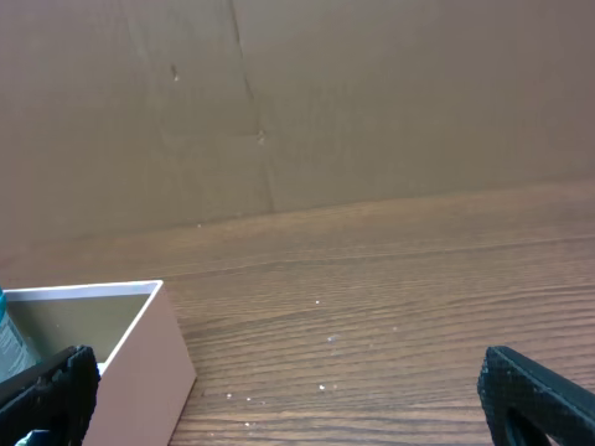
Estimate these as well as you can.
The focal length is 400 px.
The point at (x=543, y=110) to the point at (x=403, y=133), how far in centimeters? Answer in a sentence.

Measured in 3D, the distance from the point at (x=543, y=110) to the point at (x=403, y=133) is 18.5 centimetres.

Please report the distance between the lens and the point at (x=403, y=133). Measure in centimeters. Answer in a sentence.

The range from the camera to the point at (x=403, y=133) is 57.2 centimetres.

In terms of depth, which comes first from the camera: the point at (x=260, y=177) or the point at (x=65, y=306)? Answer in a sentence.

Of the two, the point at (x=260, y=177) and the point at (x=65, y=306), the one nearest the camera is the point at (x=65, y=306).

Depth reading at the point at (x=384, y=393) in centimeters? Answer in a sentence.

The range from the camera to the point at (x=384, y=393) is 30.9 centimetres.

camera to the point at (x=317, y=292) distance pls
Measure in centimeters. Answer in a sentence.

By my estimate, the point at (x=317, y=292) is 43.7 centimetres from the camera.

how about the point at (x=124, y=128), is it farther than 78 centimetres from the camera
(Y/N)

N

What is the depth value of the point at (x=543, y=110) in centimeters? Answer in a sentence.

The point at (x=543, y=110) sits 54.9 centimetres from the camera.

